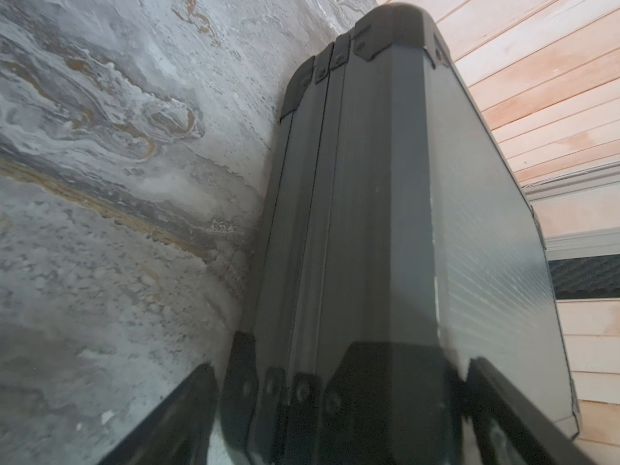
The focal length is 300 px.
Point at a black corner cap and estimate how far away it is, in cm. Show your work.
Location: (297, 84)
Edges: (280, 118), (313, 57)
Apparent span = √((313 - 280)² + (118 - 57)²) = 69 px
Physical span ≈ 4.2 cm
Depth = focal length × physical span / apparent span = 300 × 4.2 / 69 = 18.3 cm
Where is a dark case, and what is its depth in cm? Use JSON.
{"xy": [401, 280], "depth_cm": 9.4}
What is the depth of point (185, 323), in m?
0.131
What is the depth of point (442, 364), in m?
0.086
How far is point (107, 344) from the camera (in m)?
0.109
